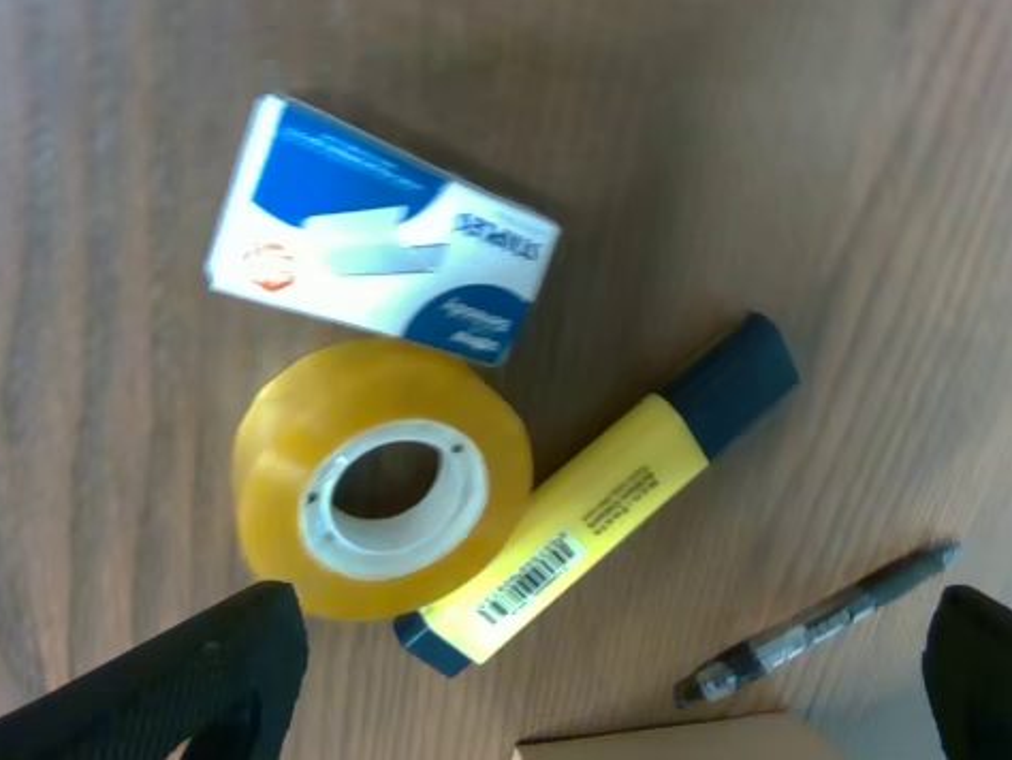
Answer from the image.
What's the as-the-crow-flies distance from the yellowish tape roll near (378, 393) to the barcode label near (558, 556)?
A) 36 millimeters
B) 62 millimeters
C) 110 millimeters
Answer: B
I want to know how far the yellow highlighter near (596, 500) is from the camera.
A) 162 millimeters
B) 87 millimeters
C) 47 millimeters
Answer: A
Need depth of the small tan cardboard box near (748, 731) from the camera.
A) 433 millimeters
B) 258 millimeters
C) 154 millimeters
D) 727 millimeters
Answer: B
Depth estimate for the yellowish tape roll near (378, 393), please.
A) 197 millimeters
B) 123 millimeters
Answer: B
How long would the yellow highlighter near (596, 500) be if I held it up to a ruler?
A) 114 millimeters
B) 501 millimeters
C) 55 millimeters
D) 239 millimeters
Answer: A
